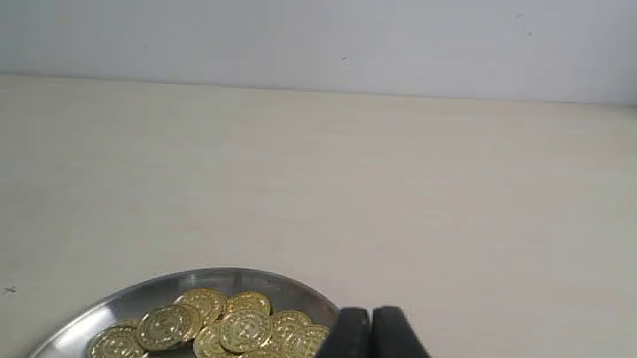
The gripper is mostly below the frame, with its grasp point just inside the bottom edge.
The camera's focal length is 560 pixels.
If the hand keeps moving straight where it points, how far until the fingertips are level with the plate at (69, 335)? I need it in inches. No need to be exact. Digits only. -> 8
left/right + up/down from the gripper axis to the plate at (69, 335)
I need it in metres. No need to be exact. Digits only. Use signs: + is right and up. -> [-0.18, -0.13]
